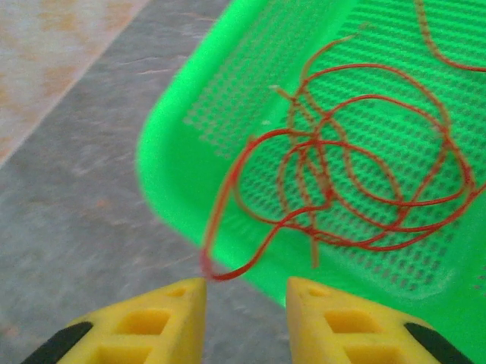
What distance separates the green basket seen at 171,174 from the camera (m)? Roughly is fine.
Maybe 0.20 metres.

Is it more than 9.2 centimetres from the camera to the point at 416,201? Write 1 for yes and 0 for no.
1

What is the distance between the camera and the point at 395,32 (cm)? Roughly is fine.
29 centimetres.

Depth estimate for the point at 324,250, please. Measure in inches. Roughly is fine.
The camera is 9 inches from the point at 324,250.

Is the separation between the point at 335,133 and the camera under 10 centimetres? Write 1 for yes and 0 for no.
0

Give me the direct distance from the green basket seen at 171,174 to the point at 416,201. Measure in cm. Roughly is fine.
My estimate is 19 centimetres.

